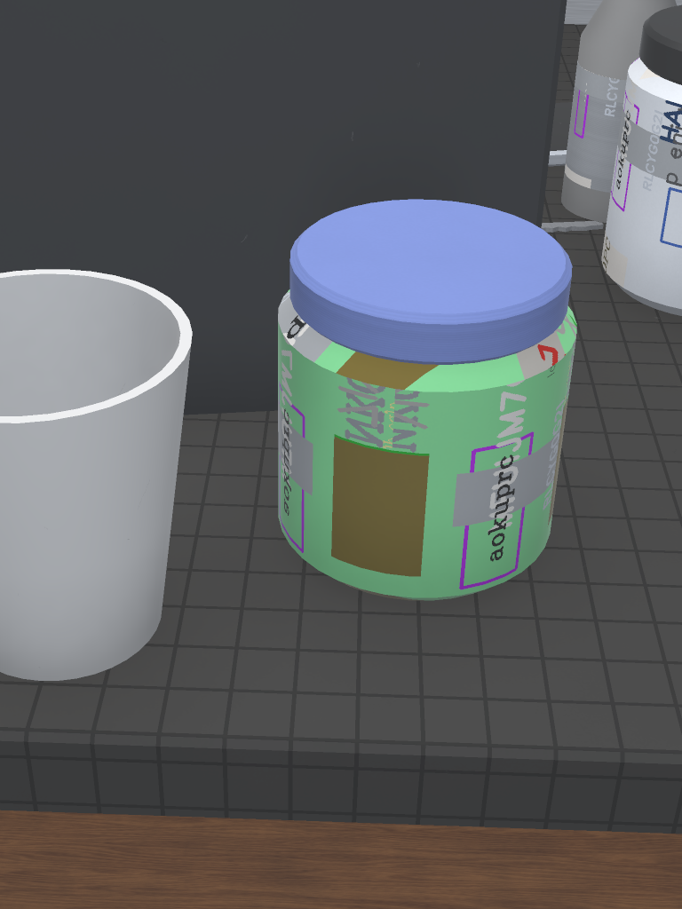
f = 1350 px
Distance from pixel x=261, y=279 to the jar at x=423, y=396? Answer: 12.2 cm
What's the z-distance of the jar at x=423, y=396 from the camera? Answer: 35.2 cm
Is pixel x=393, y=67 more distant from the camera than 20 cm? Return a boolean. Answer: true
Pixel x=297, y=191 — depth? Answer: 43.9 cm
how much further is pixel x=30, y=898 than pixel x=261, y=279 from the cam Answer: 89.4 cm
